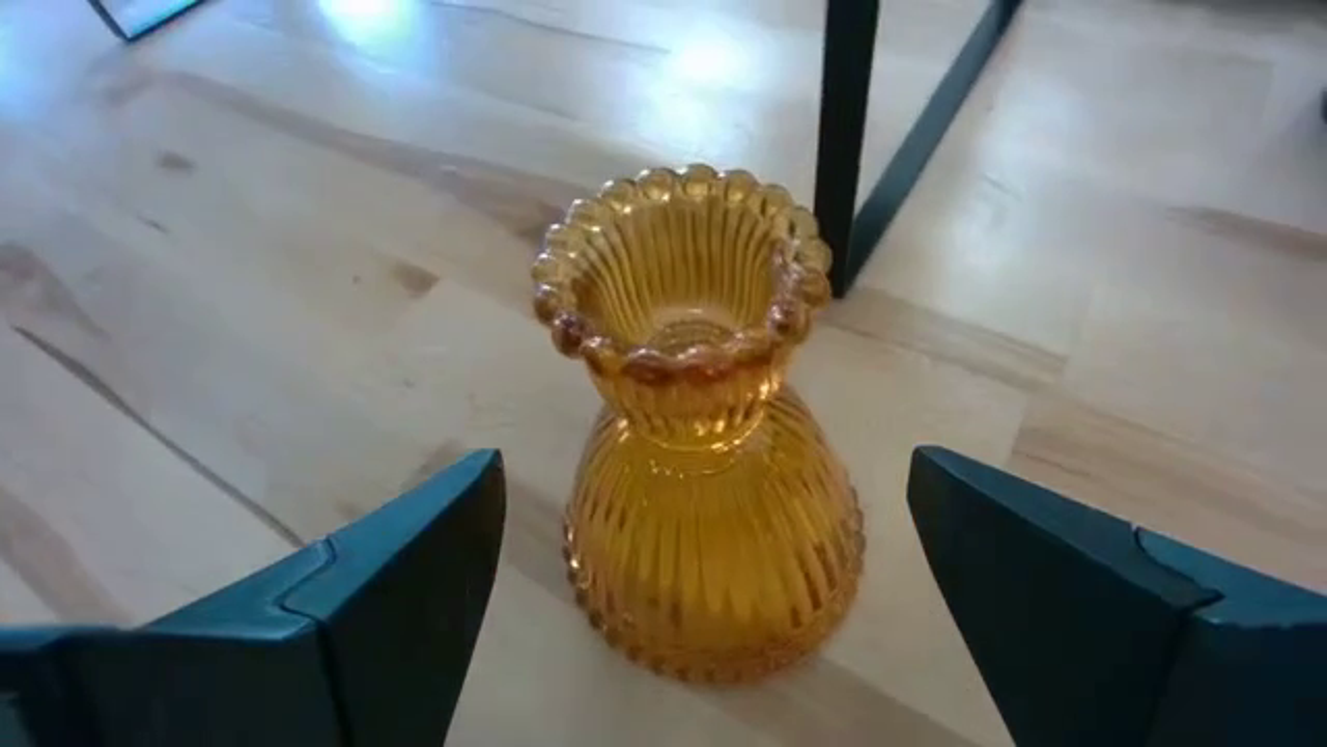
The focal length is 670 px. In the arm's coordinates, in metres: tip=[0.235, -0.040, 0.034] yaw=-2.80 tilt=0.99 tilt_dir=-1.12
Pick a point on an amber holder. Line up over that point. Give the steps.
Amber holder: pixel (695, 521)
Going straight down, the gripper lands at: (725, 487)
Error right in the image: about -0.006 m
Error up in the image: about 0.000 m
Image right, in the arm's axes = (cos(yaw), sin(yaw)) = (cos(-2.80), sin(-2.80)) = (-0.942, -0.335)
Image up, in the arm's axes = (-sin(yaw), cos(yaw)) = (0.335, -0.942)
Move = error right * image right + error up * image up = -0.006 * (-0.942, -0.335) + 0.000 * (0.335, -0.942) = (0.006, 0.002) m
New position = tip + move = (0.235, -0.040) + (0.006, 0.002) = (0.241, -0.038) m
Length of the move = sqrt(0.006^2 + 0.002^2) = 0.006 m
Lined up before the move (within 0.02 m)? 0.006 < 0.02, so yes
